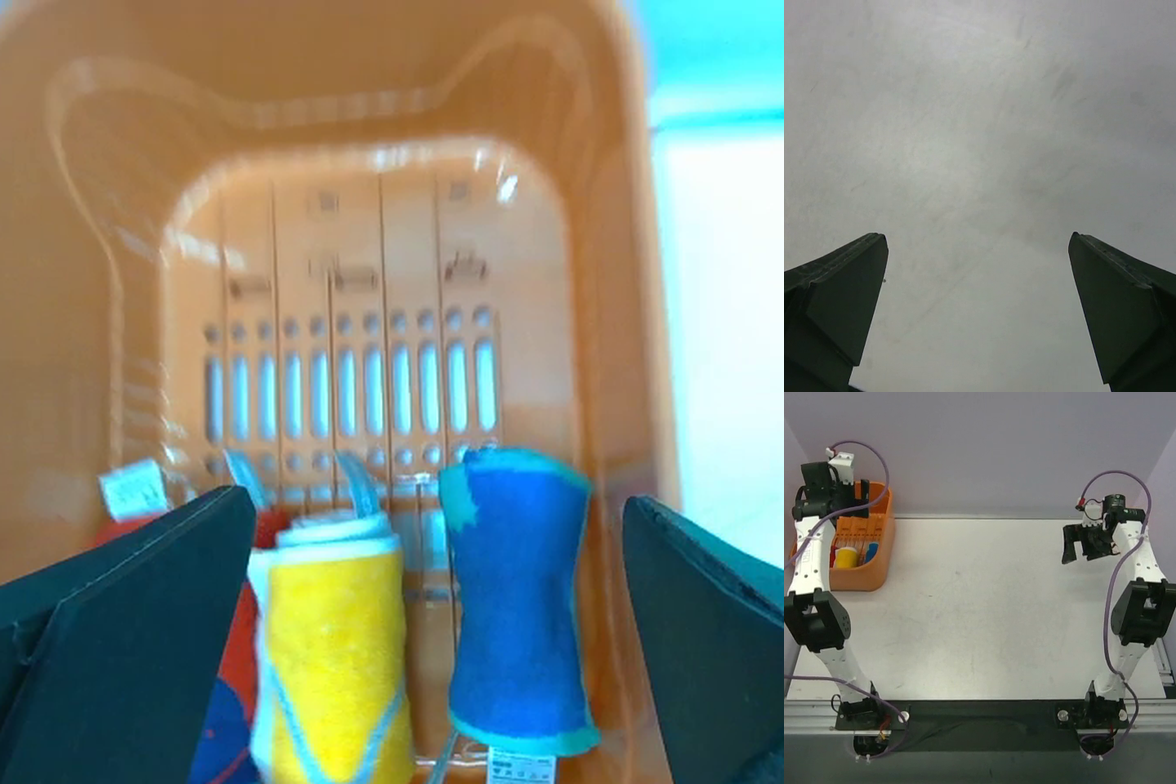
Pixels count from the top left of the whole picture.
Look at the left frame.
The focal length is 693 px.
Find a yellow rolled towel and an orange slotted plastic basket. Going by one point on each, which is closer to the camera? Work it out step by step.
Yellow rolled towel: at (330, 674), depth ≈ 30.9 cm
Orange slotted plastic basket: at (637, 316), depth ≈ 24.9 cm
Compare the depths: 24.9 < 30.9
Closer to the camera: orange slotted plastic basket
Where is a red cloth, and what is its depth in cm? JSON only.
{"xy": [230, 693], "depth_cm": 32.9}
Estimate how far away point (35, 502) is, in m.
0.312
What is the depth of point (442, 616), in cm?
37.6
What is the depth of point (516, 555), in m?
0.318
